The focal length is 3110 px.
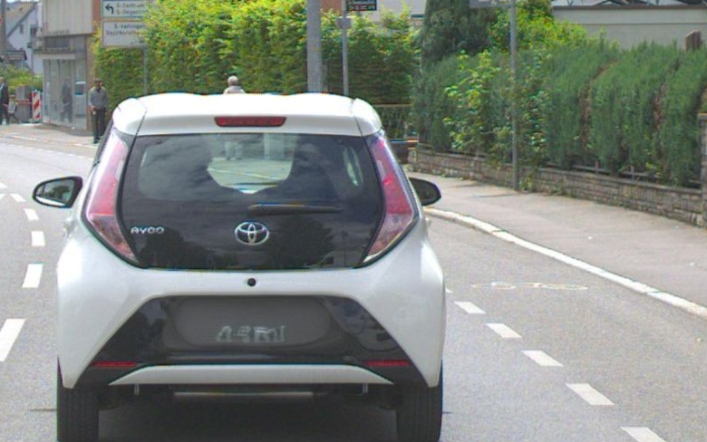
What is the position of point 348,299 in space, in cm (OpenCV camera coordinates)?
(-2, 30, 1211)

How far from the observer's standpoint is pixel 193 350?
12.1 meters

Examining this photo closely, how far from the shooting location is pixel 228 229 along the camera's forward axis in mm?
12114

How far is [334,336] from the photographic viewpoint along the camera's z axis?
12.2m

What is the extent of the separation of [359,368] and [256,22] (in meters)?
56.6

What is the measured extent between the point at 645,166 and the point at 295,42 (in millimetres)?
28570

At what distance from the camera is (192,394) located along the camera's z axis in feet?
39.6

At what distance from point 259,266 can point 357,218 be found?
16.8 inches

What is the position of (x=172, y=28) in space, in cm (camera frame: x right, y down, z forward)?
(-460, -485, 7875)

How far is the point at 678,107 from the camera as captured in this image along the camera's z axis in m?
33.6

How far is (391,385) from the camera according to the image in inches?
477

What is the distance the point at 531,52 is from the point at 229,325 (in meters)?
33.5

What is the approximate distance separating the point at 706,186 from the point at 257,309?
2088 cm

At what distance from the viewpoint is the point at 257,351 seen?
39.6ft

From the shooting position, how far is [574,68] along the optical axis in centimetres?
4048

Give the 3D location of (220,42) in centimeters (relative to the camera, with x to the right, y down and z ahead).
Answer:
(-306, -410, 7160)

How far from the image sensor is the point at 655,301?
72.2ft
